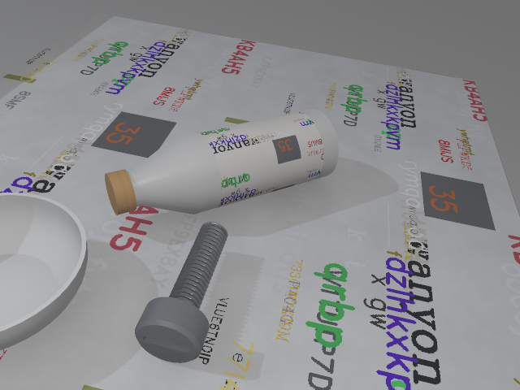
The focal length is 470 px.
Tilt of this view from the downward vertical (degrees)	50
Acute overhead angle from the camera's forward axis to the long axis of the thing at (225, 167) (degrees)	56
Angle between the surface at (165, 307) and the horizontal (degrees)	12
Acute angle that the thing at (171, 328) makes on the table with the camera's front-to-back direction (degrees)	8
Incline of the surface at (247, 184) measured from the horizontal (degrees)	85
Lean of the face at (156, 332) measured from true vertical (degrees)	0
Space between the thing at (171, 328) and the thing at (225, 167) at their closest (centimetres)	1.9
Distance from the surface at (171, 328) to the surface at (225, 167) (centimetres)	12.7
